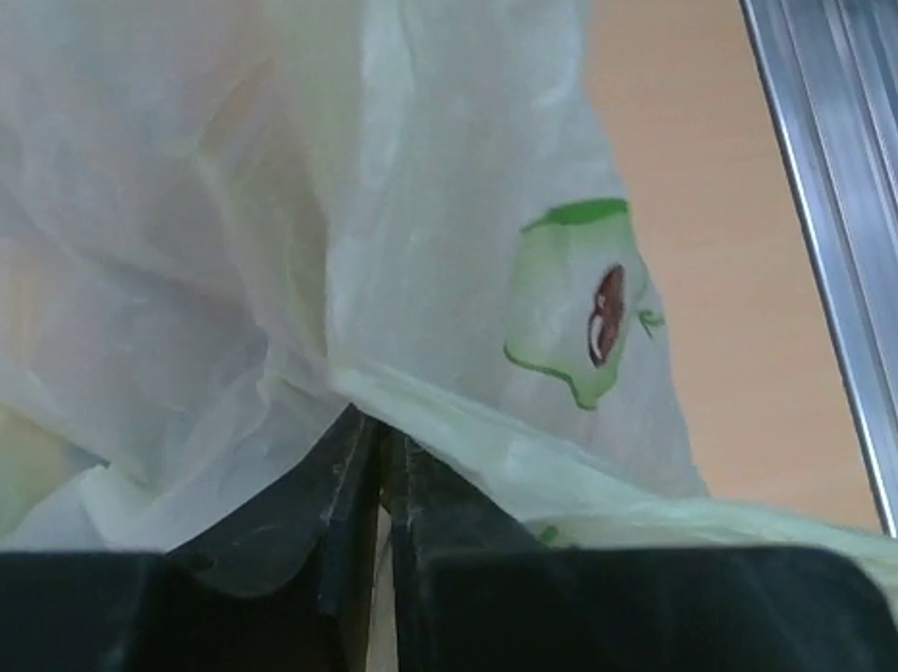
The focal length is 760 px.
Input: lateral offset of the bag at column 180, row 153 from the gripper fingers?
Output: Looks like 61 millimeters to the left.
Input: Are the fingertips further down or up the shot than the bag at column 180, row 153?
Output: The fingertips are further down in the shot.
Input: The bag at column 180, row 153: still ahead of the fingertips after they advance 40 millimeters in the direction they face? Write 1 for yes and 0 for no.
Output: 1
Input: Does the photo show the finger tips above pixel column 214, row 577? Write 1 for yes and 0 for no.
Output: 1.
